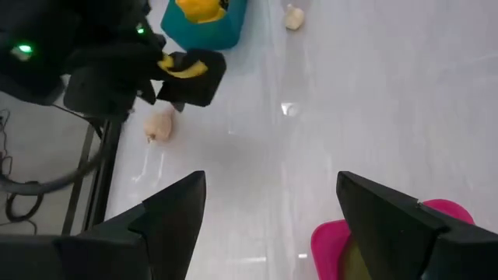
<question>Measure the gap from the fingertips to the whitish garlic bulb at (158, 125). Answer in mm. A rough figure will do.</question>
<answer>306</answer>
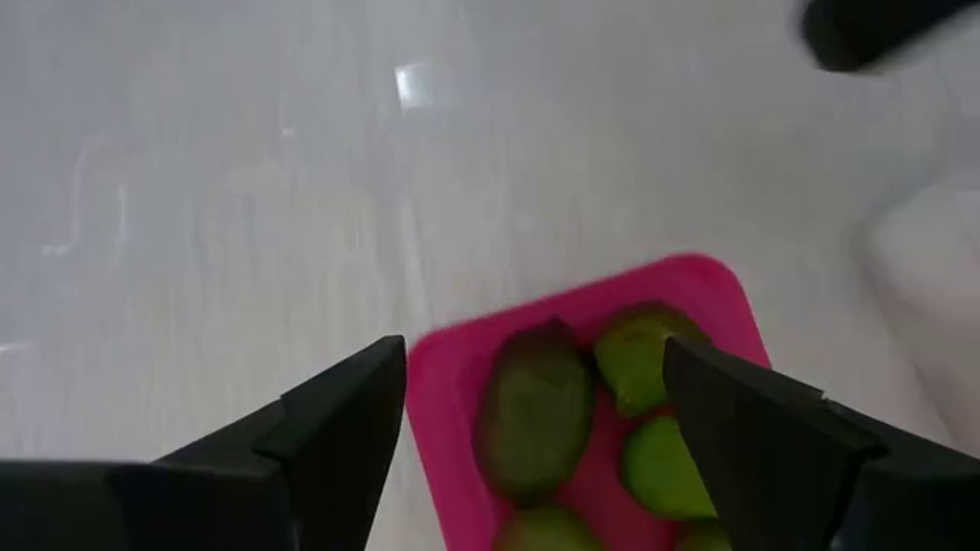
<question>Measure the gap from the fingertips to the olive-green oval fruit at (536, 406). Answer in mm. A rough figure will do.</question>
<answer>86</answer>
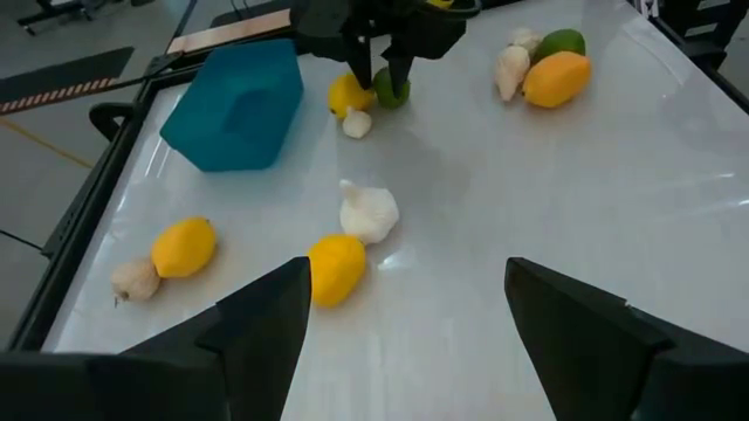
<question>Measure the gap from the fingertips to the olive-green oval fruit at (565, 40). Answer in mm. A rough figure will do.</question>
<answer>424</answer>
